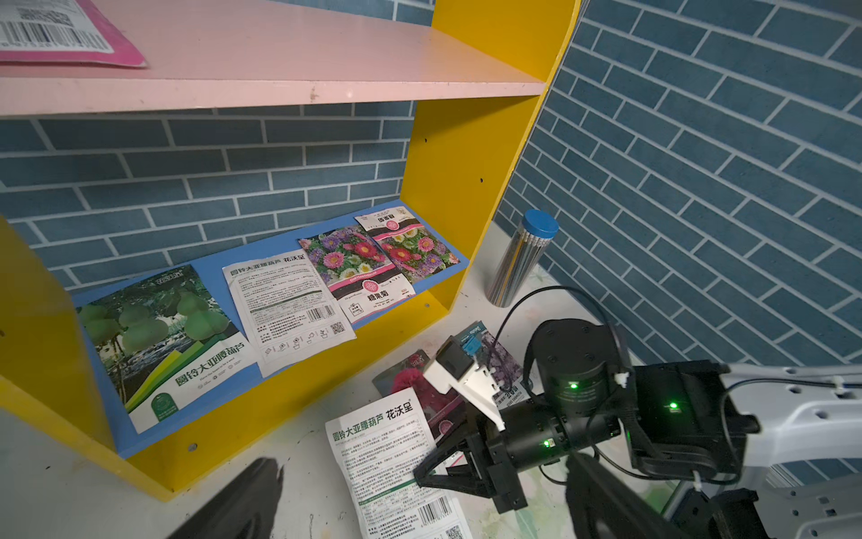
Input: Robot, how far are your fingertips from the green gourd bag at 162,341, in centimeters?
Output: 35.4 cm.
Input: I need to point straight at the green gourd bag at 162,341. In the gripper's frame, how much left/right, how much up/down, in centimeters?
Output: Left: 27.4 cm, then down: 10.2 cm.
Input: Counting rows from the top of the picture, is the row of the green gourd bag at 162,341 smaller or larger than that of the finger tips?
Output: Smaller.
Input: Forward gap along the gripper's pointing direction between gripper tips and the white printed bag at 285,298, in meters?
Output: 0.280 m.
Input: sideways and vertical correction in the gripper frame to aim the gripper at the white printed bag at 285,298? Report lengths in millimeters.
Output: Left: 175 mm, then down: 99 mm.
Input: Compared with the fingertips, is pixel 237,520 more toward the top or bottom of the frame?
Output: Bottom.
